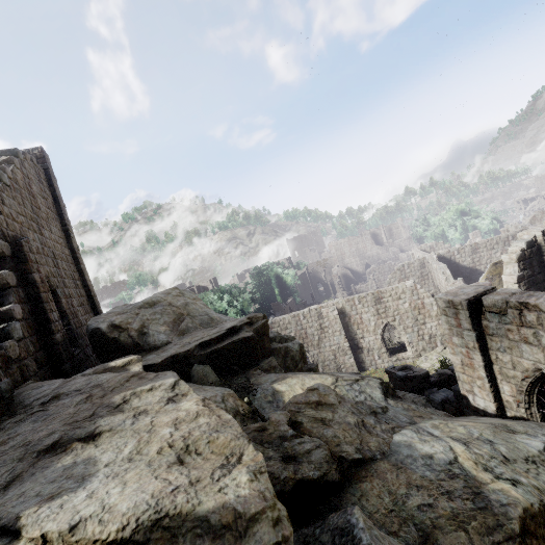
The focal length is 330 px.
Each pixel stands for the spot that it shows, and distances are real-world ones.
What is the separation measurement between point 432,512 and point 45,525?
4.23 meters

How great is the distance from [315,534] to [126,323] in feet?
32.6

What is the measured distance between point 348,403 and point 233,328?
22.6 ft

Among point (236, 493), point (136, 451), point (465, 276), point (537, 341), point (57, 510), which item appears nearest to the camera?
point (236, 493)

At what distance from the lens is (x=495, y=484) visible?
14.2ft

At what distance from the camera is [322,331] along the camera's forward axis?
29.6 meters

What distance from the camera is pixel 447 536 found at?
393cm

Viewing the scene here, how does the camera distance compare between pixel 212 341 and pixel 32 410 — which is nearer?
pixel 32 410

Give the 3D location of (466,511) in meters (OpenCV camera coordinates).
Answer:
(2.34, 2.88, 4.12)

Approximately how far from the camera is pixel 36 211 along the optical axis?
574 inches

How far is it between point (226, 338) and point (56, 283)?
7.85m

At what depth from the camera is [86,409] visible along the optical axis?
16.7 ft

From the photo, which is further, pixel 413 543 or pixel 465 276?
pixel 465 276

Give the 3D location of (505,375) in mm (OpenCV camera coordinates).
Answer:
(6910, 3070, 10028)

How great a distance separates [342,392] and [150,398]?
496 cm

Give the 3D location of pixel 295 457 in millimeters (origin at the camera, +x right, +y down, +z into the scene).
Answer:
(364, 2904, 5308)

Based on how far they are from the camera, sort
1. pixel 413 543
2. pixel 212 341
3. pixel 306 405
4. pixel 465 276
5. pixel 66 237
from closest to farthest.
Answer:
pixel 413 543, pixel 306 405, pixel 212 341, pixel 66 237, pixel 465 276

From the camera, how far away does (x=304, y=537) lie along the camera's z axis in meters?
3.71

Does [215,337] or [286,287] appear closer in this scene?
[215,337]

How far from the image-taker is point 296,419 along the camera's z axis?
6049 mm

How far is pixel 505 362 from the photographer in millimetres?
9868

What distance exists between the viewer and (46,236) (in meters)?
14.8

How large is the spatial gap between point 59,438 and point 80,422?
0.38 m
